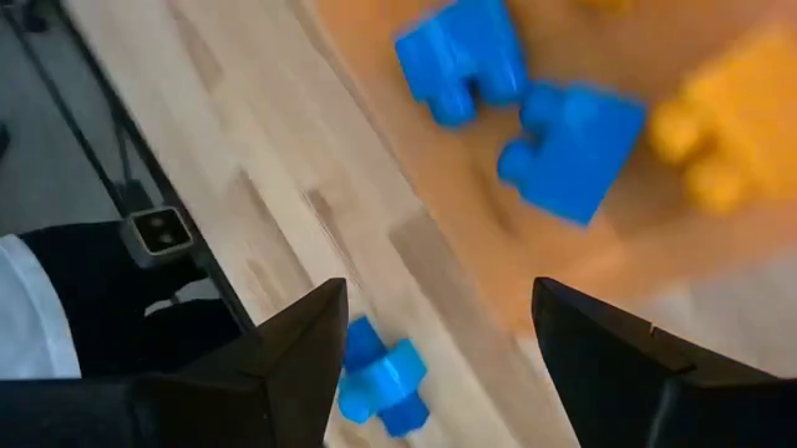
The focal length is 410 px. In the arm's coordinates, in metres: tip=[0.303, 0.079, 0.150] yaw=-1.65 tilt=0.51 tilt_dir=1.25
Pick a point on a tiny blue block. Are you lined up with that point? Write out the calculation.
Tiny blue block: pixel (461, 51)
Where the gripper would land: (540, 210)
Gap right in the image ≈ -0.046 m
Gap up in the image ≈ 0.082 m
Image right, in the arm's axes = (cos(yaw), sin(yaw)) = (cos(-1.65), sin(-1.65)) = (-0.079, -0.997)
Image up, in the arm's axes = (-sin(yaw), cos(yaw)) = (0.997, -0.079)
Move = gap right × image right + gap up × image up = -0.046 × (-0.079, -0.997) + 0.082 × (0.997, -0.079) = (0.085, 0.039) m
New position = tip + move = (0.303, 0.079) + (0.085, 0.039) = (0.388, 0.118) m
Length of the move = √(0.085² + 0.039²) = 0.094 m
Lined up (within 0.02 m)? 0.094 ≥ 0.02, so no
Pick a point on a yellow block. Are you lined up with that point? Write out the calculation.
Yellow block: pixel (724, 128)
Where the gripper would land: (540, 210)
Gap right in the image ≈ 0.074 m
Gap up in the image ≈ 0.043 m
Image right, in the arm's axes = (cos(yaw), sin(yaw)) = (cos(-1.65), sin(-1.65)) = (-0.079, -0.997)
Image up, in the arm's axes = (-sin(yaw), cos(yaw)) = (0.997, -0.079)
Move = gap right × image right + gap up × image up = 0.074 × (-0.079, -0.997) + 0.043 × (0.997, -0.079) = (0.037, -0.077) m
New position = tip + move = (0.303, 0.079) + (0.037, -0.077) = (0.340, 0.002) m
Length of the move = √(0.037² + (-0.077)²) = 0.085 m
Lined up (within 0.02 m)? 0.085 ≥ 0.02, so no
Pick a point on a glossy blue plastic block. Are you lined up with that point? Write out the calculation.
Glossy blue plastic block: pixel (380, 381)
Where the gripper would land: (540, 210)
Gap right in the image ≈ -0.097 m
Gap up in the image ≈ -0.131 m
Image right, in the arm's axes = (cos(yaw), sin(yaw)) = (cos(-1.65), sin(-1.65)) = (-0.079, -0.997)
Image up, in the arm's axes = (-sin(yaw), cos(yaw)) = (0.997, -0.079)
Move = gap right × image right + gap up × image up = -0.097 × (-0.079, -0.997) + (-0.131) × (0.997, -0.079) = (-0.123, 0.107) m
New position = tip + move = (0.303, 0.079) + (-0.123, 0.107) = (0.180, 0.186) m
Length of the move = √((-0.123)² + 0.107²) = 0.163 m
Lined up (within 0.02 m)? 0.163 ≥ 0.02, so no
